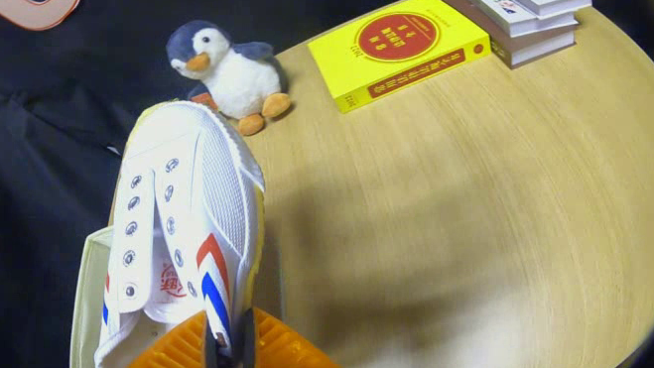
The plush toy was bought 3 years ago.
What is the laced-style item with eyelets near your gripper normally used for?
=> Wearing on a foot
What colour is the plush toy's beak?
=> Orange
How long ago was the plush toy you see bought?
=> 3 years ago
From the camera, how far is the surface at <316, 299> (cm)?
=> Estimated at 35.6 cm.
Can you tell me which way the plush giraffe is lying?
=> It's a penguin, not a giraffe
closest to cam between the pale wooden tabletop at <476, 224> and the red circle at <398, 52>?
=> I'd say the pale wooden tabletop.
